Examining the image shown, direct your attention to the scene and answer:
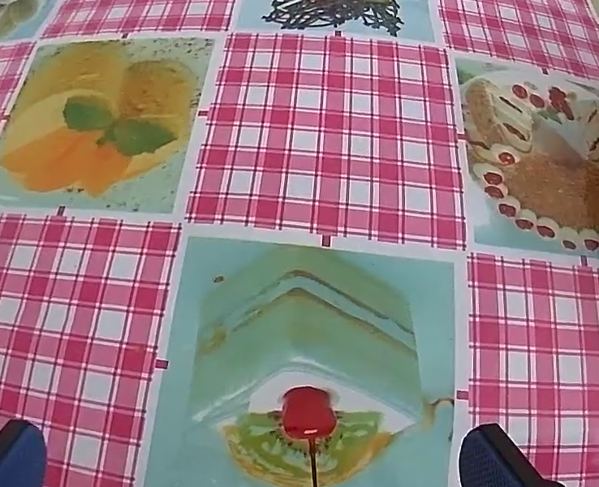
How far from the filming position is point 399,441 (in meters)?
0.174

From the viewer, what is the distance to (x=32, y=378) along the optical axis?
181 millimetres

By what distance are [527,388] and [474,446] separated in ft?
0.333

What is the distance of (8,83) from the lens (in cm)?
25.5

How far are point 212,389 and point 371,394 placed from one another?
6.1 cm

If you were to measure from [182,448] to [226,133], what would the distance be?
14.5 centimetres

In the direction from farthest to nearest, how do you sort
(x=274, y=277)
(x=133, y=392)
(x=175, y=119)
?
(x=175, y=119) > (x=274, y=277) > (x=133, y=392)

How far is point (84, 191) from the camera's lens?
220 mm

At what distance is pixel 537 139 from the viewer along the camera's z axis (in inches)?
9.35

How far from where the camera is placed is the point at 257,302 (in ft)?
0.648

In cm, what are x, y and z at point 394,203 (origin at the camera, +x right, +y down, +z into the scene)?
(4.2, -1.8, 21.9)

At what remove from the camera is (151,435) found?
173 mm

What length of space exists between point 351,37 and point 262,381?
19.1cm

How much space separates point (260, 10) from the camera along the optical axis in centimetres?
27.5

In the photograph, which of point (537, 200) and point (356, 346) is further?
point (537, 200)

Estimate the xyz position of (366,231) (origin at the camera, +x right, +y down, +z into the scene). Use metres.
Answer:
(0.029, -0.005, 0.213)

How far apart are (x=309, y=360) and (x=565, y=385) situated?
11.0 cm

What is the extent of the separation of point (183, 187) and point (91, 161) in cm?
5.2

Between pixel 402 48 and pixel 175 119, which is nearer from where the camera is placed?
pixel 175 119

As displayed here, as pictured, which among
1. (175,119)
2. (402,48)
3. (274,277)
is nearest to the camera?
(274,277)

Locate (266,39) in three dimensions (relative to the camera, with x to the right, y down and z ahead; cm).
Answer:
(-1.6, -11.5, 26.4)

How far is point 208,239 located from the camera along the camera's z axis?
209 mm
